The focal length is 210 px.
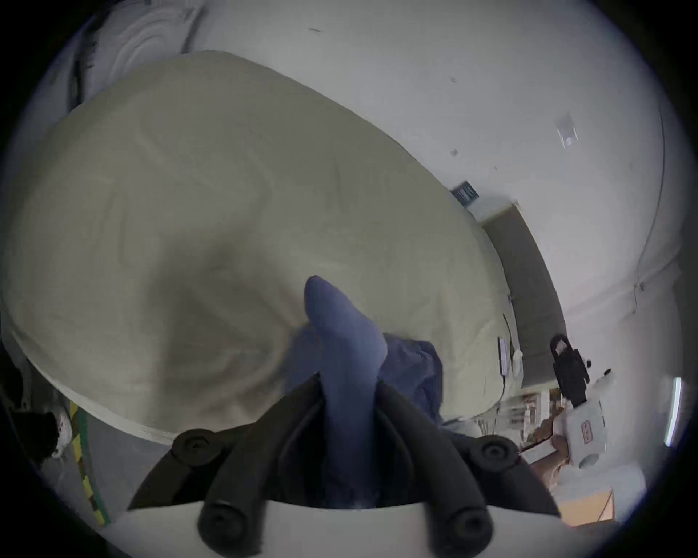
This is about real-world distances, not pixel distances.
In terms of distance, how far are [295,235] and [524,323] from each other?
1152mm

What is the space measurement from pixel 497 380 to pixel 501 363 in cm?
9.0

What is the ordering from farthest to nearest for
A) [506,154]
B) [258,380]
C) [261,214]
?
[506,154] > [261,214] > [258,380]

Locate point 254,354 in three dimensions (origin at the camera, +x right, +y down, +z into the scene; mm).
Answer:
(-105, 83, 204)

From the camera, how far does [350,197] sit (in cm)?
41.6

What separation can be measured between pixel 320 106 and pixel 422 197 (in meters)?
0.514

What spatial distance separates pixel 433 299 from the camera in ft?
1.523

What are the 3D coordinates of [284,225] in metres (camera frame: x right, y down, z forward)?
(-0.096, -0.081, 0.291)

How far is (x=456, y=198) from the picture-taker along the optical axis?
1103mm

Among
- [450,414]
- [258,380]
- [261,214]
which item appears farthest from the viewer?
[450,414]

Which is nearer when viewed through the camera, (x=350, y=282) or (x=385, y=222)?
(x=350, y=282)

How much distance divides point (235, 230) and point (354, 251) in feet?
0.654

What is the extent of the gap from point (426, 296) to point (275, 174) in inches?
15.75

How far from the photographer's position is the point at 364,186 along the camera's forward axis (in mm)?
466

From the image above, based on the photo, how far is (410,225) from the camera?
532mm

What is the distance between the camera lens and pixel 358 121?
71.0cm

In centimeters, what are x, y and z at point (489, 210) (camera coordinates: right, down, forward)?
(101.7, -50.3, 122.5)

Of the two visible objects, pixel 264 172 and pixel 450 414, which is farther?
pixel 450 414

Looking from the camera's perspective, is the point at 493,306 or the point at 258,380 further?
the point at 493,306

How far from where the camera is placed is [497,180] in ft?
3.336

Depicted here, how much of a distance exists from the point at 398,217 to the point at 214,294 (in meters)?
0.449

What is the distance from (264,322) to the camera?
0.225 metres

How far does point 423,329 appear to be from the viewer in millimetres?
403
